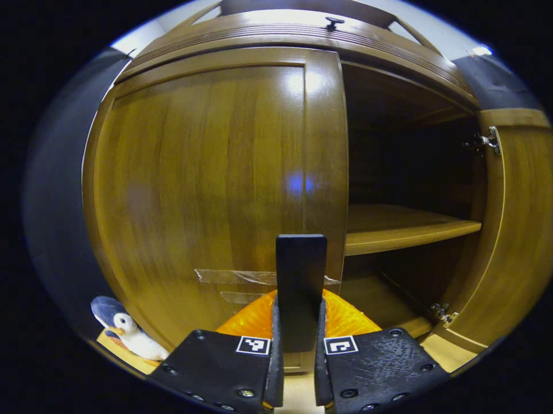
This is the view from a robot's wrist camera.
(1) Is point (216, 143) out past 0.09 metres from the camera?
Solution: yes
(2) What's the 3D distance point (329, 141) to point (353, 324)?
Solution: 0.142 metres
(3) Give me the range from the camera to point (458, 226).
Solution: 0.144 metres
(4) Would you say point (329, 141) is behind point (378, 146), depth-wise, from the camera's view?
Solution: no
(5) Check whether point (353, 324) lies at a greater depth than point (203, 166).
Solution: no
